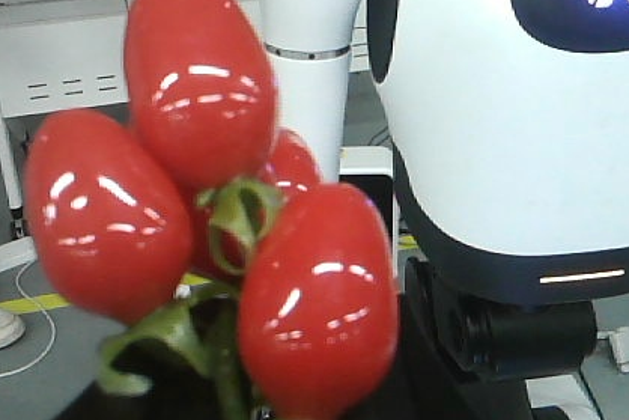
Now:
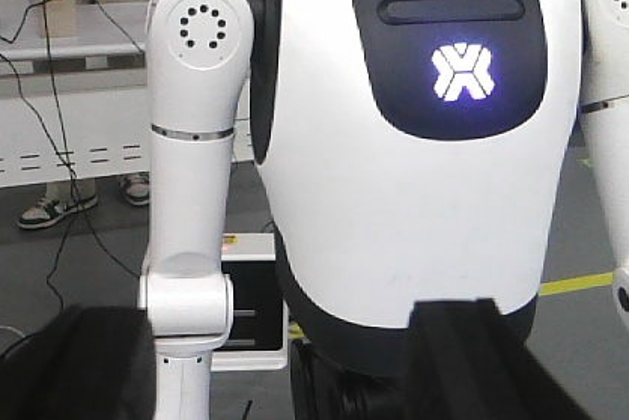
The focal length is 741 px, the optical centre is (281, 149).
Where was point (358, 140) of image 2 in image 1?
[493, 56]
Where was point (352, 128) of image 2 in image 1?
[486, 42]
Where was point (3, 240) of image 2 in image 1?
hidden
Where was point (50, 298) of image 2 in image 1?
hidden
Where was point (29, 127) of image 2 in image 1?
hidden
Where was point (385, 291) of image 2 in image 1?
[519, 217]
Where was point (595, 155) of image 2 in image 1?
out of view
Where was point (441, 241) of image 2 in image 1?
[585, 164]
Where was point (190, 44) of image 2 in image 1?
out of view
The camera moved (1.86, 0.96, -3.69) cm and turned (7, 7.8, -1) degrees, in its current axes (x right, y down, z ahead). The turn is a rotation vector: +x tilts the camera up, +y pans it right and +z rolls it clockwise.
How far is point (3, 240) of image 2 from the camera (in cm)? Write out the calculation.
Same point in image 1: hidden, so can't triangulate
Depth by eye ≈ 257.7 cm
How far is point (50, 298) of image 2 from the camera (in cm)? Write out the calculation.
Same point in image 1: hidden, so can't triangulate
Depth by eye ≈ 225.8 cm
